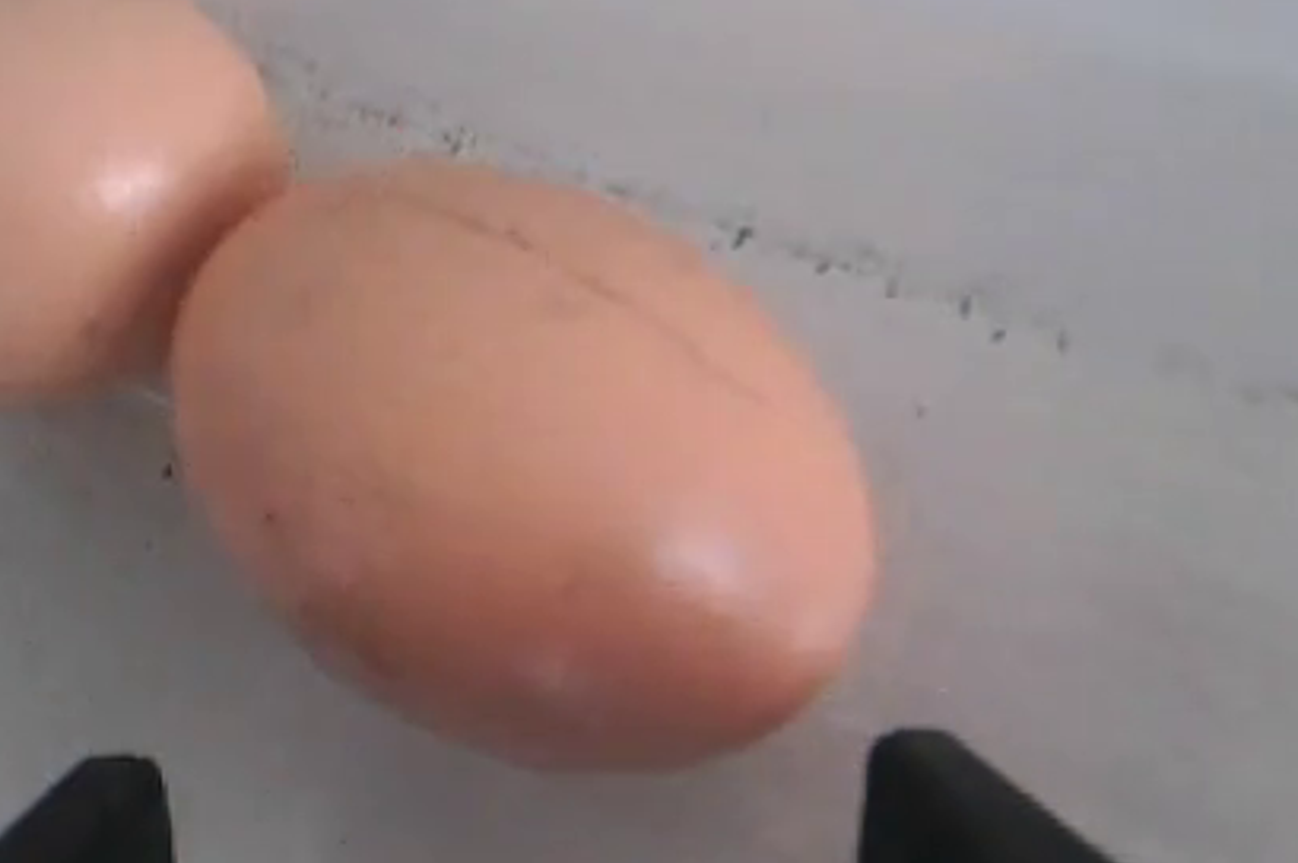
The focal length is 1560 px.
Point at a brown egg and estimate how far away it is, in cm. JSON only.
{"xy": [531, 471], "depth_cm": 10.4}
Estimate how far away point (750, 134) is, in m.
0.146
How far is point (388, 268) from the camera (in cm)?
11.0
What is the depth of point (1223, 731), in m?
0.127
